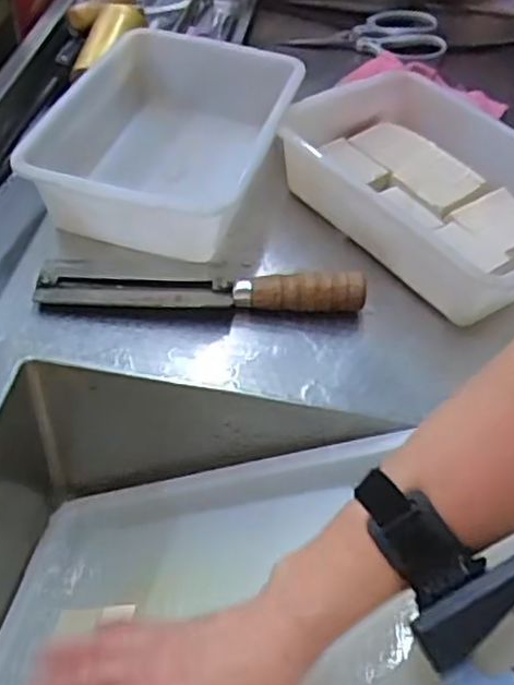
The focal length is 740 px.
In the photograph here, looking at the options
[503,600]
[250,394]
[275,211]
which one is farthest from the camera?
[275,211]

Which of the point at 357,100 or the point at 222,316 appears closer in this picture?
the point at 222,316

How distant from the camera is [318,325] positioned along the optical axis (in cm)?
61.5

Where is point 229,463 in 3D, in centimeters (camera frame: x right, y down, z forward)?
(-2.3, 10.2, 62.9)

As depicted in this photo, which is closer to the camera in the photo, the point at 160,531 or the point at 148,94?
the point at 160,531

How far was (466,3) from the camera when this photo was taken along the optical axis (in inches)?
41.98

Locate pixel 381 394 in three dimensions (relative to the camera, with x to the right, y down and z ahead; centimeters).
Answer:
(9.5, 4.0, 56.8)

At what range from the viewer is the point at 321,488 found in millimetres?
583

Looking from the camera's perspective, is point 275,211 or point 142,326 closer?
point 142,326

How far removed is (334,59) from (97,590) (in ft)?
2.335

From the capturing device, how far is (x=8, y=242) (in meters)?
0.655

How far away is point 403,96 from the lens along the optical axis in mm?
761

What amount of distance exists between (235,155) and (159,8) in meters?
0.257

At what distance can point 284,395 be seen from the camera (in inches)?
22.18

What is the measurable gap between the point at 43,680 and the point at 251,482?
213mm

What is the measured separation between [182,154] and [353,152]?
17.7 cm

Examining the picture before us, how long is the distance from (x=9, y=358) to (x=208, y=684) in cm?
29.0

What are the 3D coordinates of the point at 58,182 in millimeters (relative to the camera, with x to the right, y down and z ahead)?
(-160, -129, 594)

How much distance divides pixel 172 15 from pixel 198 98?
0.681 ft

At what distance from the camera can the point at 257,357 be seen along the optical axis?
0.585 meters

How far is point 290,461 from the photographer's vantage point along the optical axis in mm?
586

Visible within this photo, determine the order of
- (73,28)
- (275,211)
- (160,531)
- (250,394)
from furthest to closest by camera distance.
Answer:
(73,28)
(275,211)
(160,531)
(250,394)

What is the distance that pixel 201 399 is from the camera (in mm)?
574
